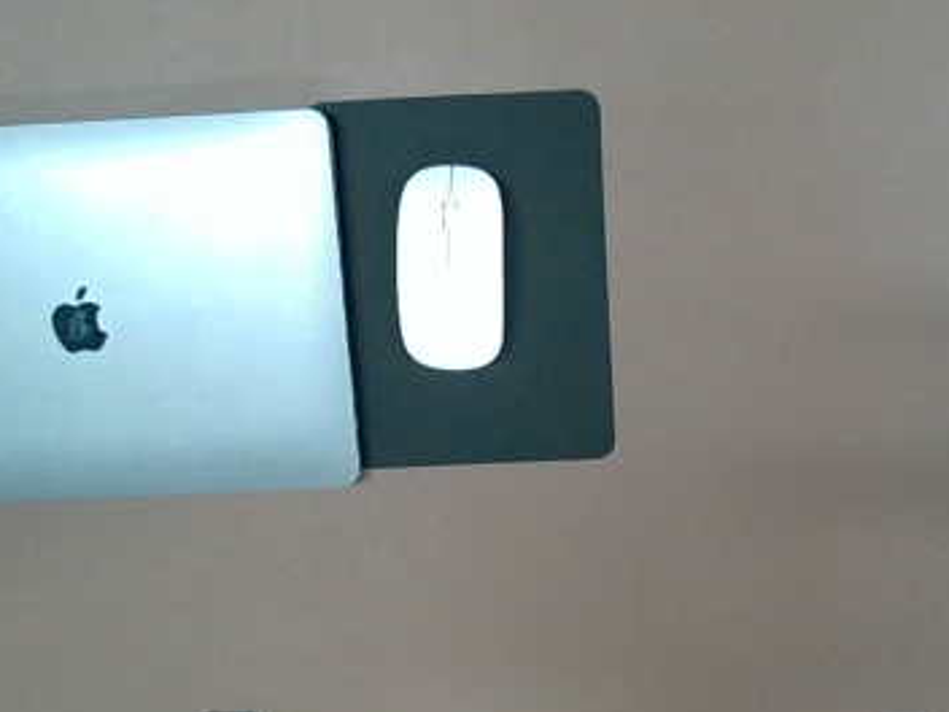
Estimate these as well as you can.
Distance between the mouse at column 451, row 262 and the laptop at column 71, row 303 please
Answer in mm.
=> 215
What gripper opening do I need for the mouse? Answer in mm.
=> 58
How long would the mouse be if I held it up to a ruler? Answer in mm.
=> 113
